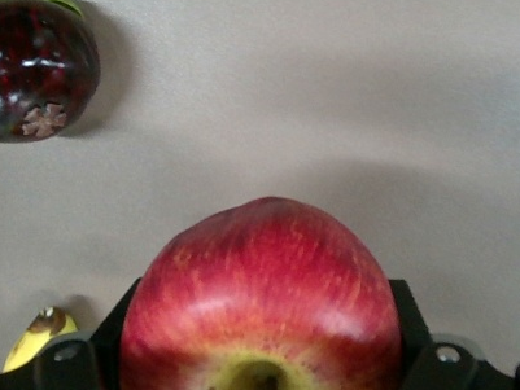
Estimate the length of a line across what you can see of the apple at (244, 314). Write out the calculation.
Actual size ≈ 6.4 cm
Edge pixels: (126, 314), (397, 314)
Size in the image = 397 - 126 = 271 px
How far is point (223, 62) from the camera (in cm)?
23.0
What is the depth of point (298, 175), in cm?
23.7
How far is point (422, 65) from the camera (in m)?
0.23
